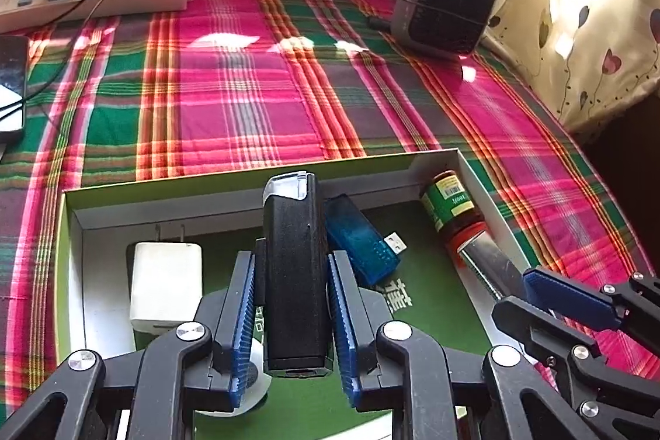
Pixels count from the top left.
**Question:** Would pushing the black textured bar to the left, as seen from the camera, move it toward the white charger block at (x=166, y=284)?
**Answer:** yes

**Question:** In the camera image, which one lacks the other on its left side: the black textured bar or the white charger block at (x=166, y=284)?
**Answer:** the white charger block

